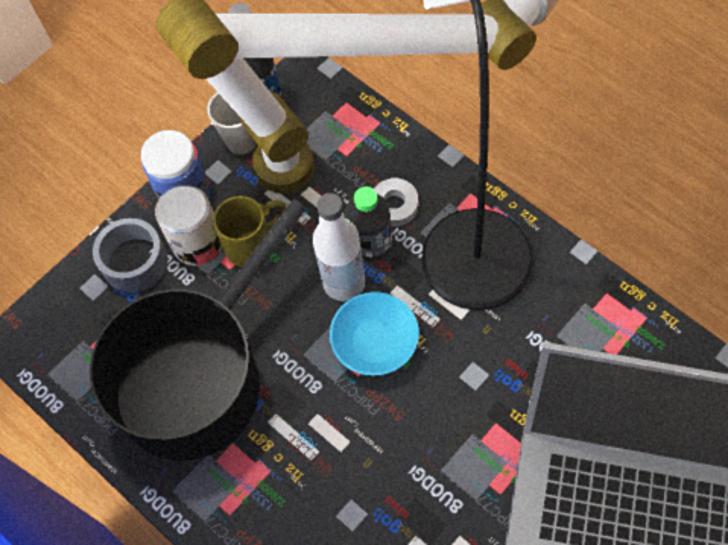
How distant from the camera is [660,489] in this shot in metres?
1.317

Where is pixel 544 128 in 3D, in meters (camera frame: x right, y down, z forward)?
(0.464, -0.370, 2.649)

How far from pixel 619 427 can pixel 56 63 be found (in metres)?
2.050

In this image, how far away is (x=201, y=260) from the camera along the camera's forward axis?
58.56 inches

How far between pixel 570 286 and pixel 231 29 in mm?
590

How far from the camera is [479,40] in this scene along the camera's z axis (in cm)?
109.2

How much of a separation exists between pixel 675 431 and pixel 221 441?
22.72 inches

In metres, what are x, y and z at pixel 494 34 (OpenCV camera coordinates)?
(0.173, -0.317, 1.374)

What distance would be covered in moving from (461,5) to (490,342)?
162.8cm

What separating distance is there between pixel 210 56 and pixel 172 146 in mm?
273

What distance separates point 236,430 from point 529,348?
0.410 m

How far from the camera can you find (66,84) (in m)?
2.791

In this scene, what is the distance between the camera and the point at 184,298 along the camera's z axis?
1380 mm

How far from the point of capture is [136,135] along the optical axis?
8.893 ft

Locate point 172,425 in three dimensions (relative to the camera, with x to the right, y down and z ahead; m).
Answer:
(-0.255, 0.205, 1.402)

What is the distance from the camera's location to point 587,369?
3.961 feet

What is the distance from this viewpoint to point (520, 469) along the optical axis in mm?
1340

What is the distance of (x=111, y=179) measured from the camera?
2.659 m
